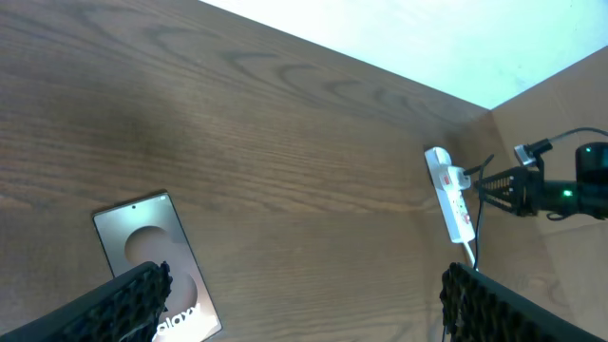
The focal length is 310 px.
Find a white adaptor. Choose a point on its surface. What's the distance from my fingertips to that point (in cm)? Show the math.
Where the fingertips would meet: at (303, 280), depth ~ 9.5 cm
White adaptor: at (450, 180), depth ~ 61.3 cm
Ahead = object depth - fingertip depth = 61.3 - 9.5 = 51.8 cm
Right of the fingertips ~ 28.8 cm
Down from the fingertips ~ -1.5 cm
Total distance = sqrt(ahead**2 + right**2 + down**2) = sqrt(51.8**2 + 28.8**2 + (-1.5)**2) = 59.3 cm
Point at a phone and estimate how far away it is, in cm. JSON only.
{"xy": [140, 231], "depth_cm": 31.9}
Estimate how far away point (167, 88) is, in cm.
40.6
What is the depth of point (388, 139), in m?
0.64
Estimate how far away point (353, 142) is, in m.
0.57
